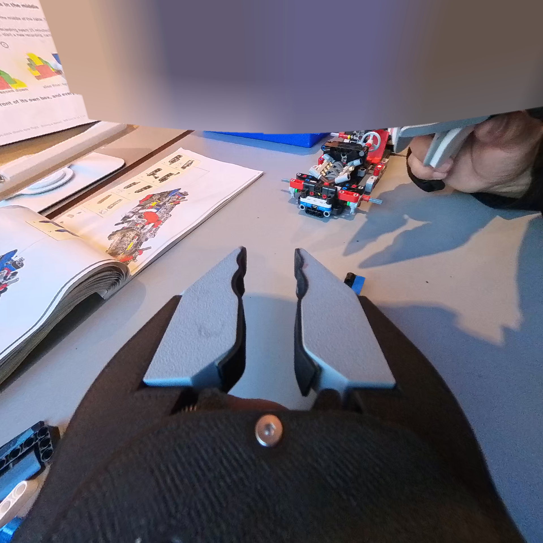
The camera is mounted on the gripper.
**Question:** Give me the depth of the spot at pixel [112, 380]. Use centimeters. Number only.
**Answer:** 6.3

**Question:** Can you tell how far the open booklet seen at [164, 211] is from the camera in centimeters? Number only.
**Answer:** 30.8

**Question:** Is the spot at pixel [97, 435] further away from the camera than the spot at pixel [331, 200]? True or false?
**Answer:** false

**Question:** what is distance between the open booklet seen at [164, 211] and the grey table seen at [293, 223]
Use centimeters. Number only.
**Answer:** 17.6

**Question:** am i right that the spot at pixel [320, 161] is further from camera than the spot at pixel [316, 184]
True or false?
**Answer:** true

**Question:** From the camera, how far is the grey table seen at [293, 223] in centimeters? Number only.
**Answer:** 27.5

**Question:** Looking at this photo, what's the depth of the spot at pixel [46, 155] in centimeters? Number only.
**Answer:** 28.5

